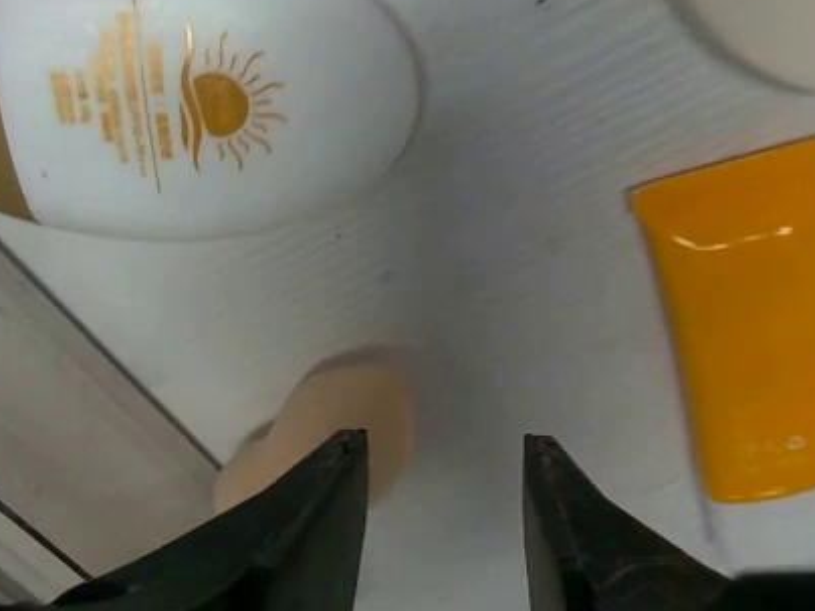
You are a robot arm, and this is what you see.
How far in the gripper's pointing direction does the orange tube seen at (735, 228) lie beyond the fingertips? 2.2 inches
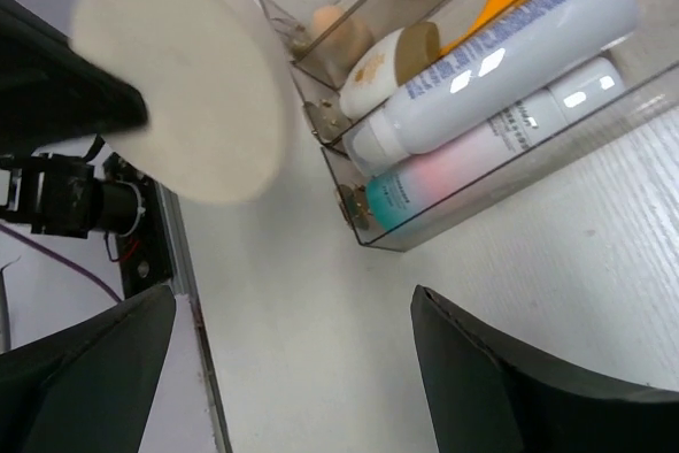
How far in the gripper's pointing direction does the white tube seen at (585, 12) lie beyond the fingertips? 5.8 inches
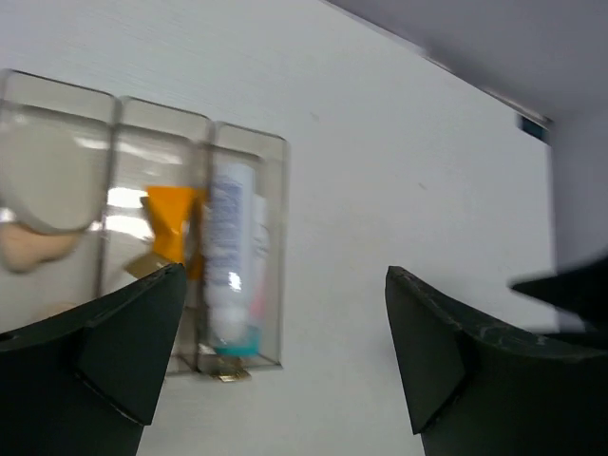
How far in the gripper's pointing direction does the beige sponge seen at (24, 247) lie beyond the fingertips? 3.3 inches
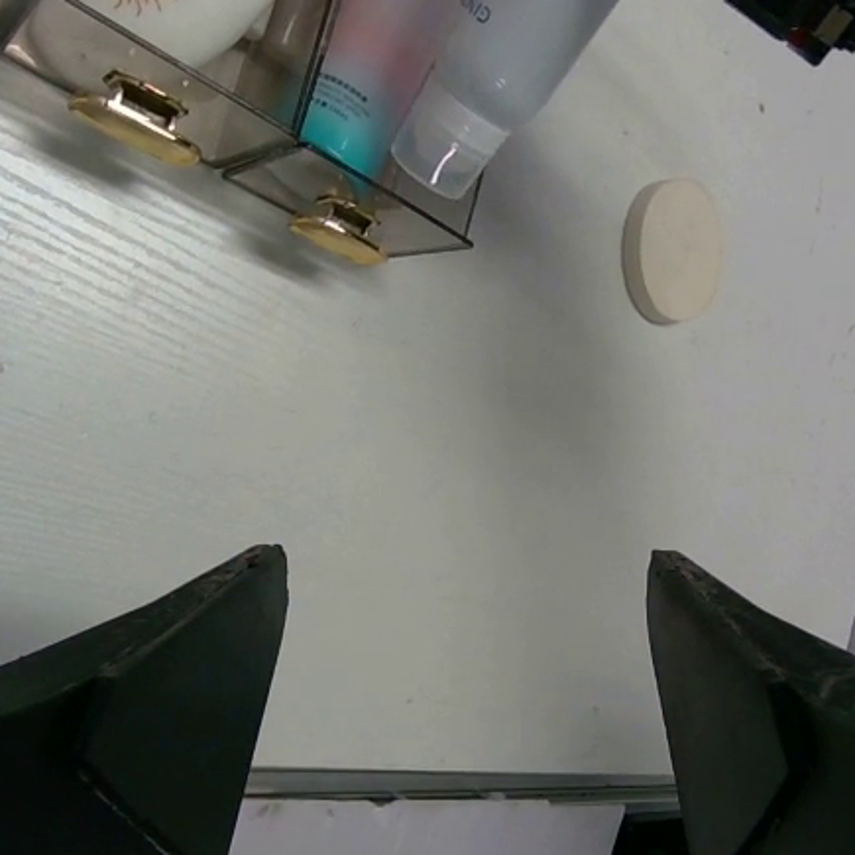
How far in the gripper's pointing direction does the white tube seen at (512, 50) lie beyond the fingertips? 7.1 inches
